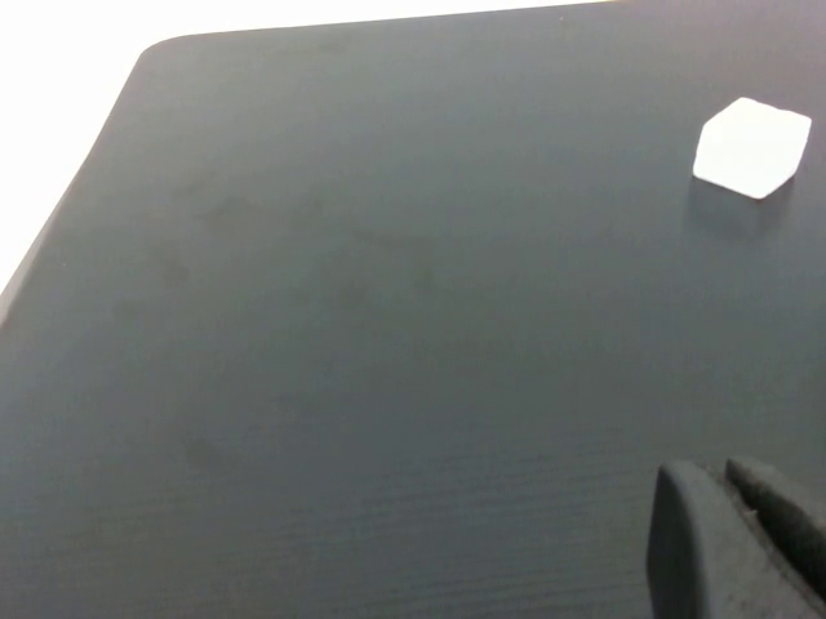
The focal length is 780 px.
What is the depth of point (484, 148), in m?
0.409
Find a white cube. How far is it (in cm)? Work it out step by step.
Location: (753, 145)
Edges: (702, 131), (798, 163)
Size in the image = √((798 - 702)² + (163 - 131)²) = 101 px
Physical size ≈ 4.5 cm
Distance from the camera = focal length · physical size / size in the image = 780 · 4.5 / 101 = 34.8 cm
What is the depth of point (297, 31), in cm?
56.4
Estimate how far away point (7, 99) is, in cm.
55.2
